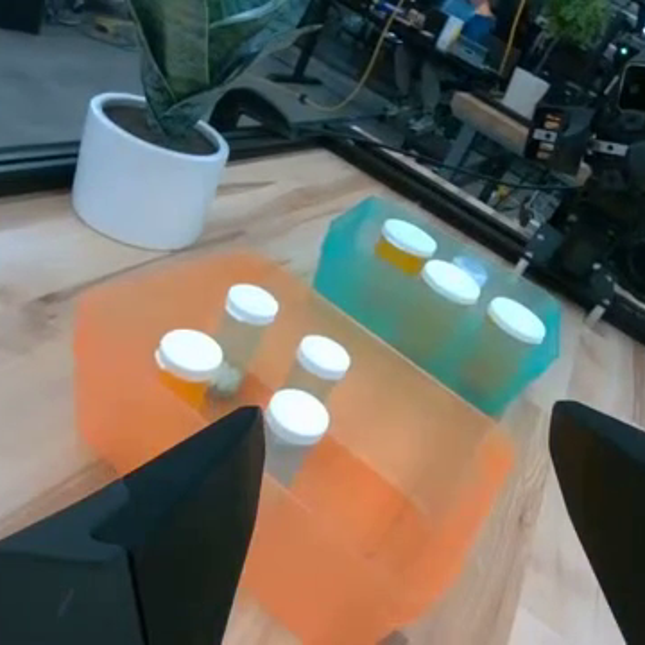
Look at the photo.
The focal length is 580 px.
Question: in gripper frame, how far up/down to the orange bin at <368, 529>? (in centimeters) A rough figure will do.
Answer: 14 cm down.

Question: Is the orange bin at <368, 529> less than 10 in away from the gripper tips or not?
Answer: Yes.

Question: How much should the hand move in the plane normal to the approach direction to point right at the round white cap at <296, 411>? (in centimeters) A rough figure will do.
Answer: 3 cm to the left, 6 cm down.

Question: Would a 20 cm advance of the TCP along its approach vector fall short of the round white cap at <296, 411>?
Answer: No.

